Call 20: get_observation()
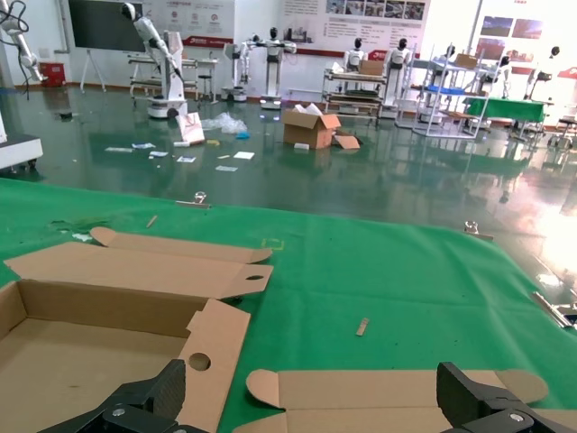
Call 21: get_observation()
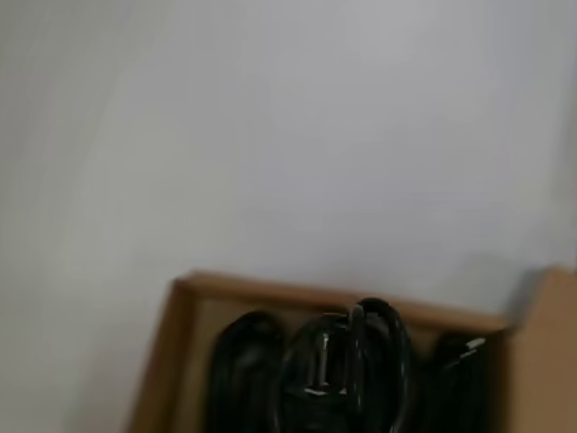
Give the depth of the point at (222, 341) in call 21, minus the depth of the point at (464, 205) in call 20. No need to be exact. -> -2.7 meters
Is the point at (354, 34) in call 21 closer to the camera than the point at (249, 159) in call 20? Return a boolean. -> true
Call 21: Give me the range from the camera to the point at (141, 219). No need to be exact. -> approx. 0.3 meters
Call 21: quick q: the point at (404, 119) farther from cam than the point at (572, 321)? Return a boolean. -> true
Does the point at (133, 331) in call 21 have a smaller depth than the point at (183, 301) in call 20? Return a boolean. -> true
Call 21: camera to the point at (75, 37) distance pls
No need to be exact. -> approx. 0.4 meters
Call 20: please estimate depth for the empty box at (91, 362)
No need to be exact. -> approx. 0.4 meters
